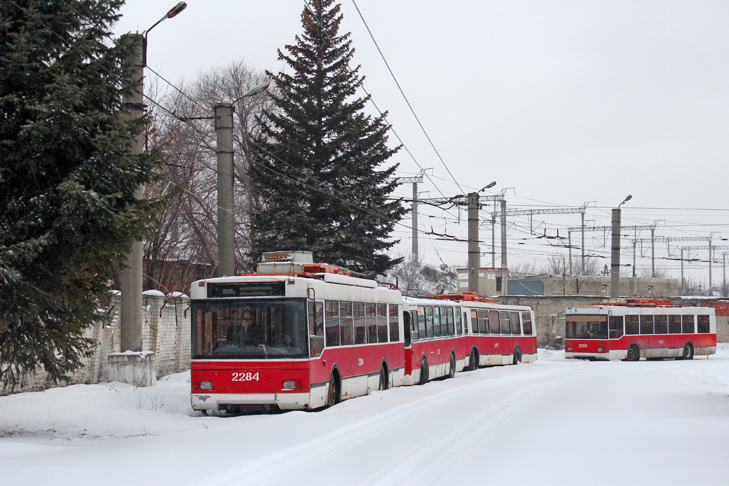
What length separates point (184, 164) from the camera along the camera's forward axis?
3453cm

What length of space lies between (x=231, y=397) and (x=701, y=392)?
11.9 meters

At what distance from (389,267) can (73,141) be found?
21167 mm

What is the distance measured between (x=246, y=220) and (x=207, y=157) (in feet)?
11.7

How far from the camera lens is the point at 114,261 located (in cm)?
1077

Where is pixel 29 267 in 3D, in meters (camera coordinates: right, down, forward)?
(-4.30, 0.32, 10.09)

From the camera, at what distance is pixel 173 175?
3350cm

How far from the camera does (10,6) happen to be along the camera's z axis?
988cm

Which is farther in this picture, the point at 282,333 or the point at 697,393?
the point at 697,393

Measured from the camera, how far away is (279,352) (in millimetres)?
13727

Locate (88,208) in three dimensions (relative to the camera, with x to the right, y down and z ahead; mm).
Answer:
(-3302, -411, 9414)

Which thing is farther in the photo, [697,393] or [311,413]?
[697,393]

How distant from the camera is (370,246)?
29.1 metres

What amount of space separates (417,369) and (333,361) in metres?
7.73

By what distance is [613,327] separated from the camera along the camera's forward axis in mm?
38562

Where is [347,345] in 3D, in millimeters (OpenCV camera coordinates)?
(-343, 2116, 16141)

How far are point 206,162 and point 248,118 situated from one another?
4.32m

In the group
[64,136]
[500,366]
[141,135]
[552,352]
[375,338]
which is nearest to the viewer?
[64,136]

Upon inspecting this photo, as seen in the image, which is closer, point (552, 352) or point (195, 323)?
point (195, 323)

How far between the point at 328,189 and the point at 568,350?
676 inches

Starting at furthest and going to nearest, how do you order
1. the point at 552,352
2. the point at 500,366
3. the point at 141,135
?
the point at 552,352
the point at 500,366
the point at 141,135

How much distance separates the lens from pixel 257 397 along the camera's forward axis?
13.6 m

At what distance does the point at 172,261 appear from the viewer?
31875 millimetres
